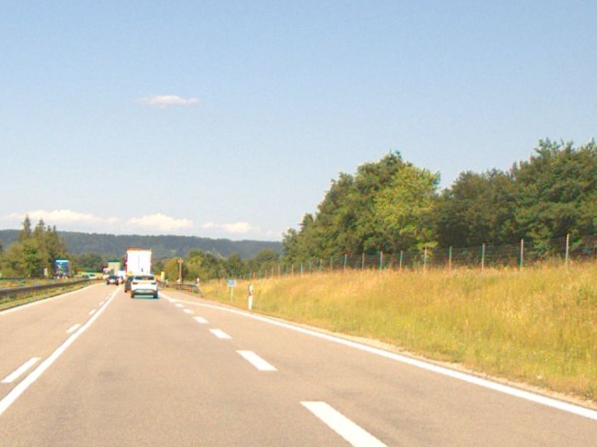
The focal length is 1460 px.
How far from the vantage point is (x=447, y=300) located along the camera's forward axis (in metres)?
44.6

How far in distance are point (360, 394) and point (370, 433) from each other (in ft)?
15.5

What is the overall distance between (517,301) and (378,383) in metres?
20.2

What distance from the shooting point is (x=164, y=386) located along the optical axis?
65.0 feet

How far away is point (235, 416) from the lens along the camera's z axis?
1576 centimetres

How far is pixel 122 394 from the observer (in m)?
18.4

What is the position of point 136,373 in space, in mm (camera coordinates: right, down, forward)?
(-2484, 2195, 22168)

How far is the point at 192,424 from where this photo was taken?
48.7ft

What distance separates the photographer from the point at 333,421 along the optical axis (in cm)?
1532

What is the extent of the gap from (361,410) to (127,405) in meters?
2.71

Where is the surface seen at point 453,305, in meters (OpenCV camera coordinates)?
(4.73, 2.42, 45.34)

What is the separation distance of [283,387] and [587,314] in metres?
15.2

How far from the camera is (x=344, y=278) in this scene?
75.5m

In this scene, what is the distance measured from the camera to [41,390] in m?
18.8

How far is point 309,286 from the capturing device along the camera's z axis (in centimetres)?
7642

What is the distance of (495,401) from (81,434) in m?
6.55

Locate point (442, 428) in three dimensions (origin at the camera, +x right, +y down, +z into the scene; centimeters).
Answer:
(145, 198, 1487)
